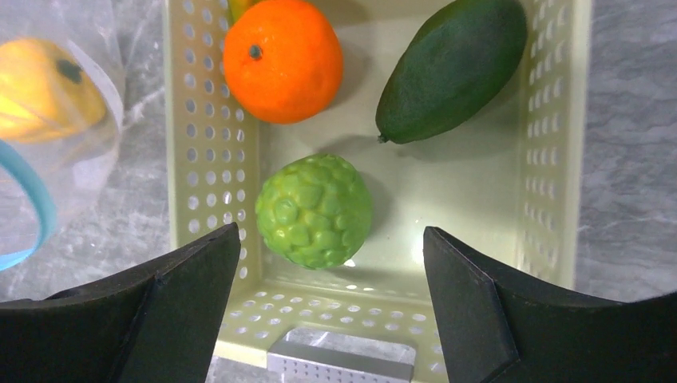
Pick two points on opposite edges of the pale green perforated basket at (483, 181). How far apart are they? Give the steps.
True size: about 20.7 cm
Edges: (169, 191), (578, 191)
Apparent size = 578 - 169 = 409 px
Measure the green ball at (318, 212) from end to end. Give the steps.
True size: about 6.9 cm
Edges: (263, 238), (366, 190)
Apparent size = sqrt((366 - 263)^2 + (238 - 190)^2) = 114 px
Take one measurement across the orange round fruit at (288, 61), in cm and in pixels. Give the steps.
True size: about 7.0 cm
Edges: (223, 61), (342, 61)
Apparent size = 342 - 223 = 119 px
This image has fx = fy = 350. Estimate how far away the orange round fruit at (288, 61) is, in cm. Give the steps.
Depth = focal length * true size / apparent size = 350 * 7.0 / 119 = 20.6 cm
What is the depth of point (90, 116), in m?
0.30
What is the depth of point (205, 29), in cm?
21.9
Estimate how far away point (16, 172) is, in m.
0.14
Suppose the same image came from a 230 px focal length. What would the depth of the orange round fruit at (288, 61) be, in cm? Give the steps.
Depth = focal length * true size / apparent size = 230 * 7.0 / 119 = 13.5 cm
